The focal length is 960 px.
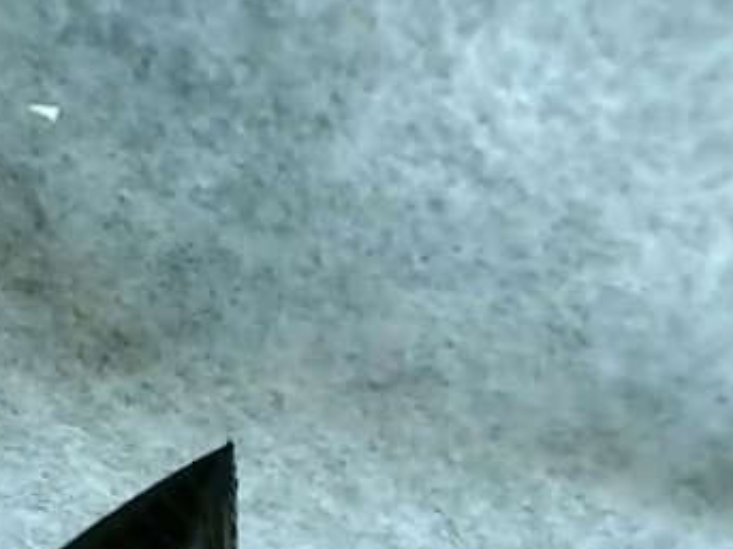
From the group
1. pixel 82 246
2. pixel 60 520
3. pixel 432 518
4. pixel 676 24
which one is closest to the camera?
pixel 676 24

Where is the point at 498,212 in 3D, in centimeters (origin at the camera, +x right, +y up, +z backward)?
(1.3, 0.6, -9.6)

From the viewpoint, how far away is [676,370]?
10.6 cm

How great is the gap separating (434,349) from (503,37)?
1.64 inches

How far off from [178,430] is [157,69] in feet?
0.210

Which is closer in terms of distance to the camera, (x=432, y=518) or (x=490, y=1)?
(x=490, y=1)

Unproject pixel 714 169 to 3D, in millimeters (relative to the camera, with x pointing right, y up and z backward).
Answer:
(30, 9, -86)

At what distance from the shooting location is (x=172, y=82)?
0.095 meters

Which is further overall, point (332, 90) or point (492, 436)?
point (492, 436)

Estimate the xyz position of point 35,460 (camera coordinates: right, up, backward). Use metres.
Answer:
(-0.057, -0.032, -0.161)

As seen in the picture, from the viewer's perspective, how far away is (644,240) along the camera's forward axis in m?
0.094

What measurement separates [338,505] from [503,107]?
7.8 centimetres

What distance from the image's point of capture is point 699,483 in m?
0.119

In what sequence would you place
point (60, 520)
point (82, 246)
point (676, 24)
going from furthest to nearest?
point (60, 520) → point (82, 246) → point (676, 24)

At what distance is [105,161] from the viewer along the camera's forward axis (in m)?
0.106

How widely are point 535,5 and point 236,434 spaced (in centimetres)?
8.0

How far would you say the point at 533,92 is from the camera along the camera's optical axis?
8.6cm

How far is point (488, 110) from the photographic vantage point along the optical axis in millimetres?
88

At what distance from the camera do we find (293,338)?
11.8 centimetres

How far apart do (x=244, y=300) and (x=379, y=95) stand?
36mm

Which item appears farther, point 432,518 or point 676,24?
point 432,518

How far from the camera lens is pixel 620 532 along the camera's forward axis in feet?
0.429

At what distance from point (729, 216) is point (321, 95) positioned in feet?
0.126
